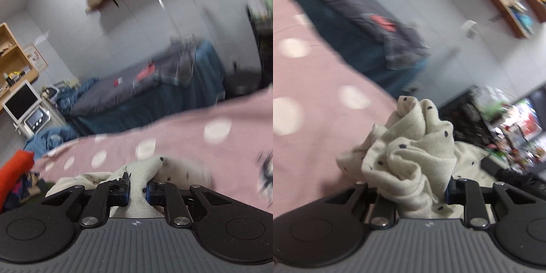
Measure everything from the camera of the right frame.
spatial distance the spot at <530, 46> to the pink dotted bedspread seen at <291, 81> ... 155.9 centimeters
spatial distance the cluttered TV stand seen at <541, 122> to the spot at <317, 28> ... 493.6 centimeters
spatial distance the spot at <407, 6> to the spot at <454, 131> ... 111.8 centimeters
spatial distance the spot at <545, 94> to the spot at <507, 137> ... 160.1 centimeters
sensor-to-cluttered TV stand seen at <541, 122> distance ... 350.8 centimeters
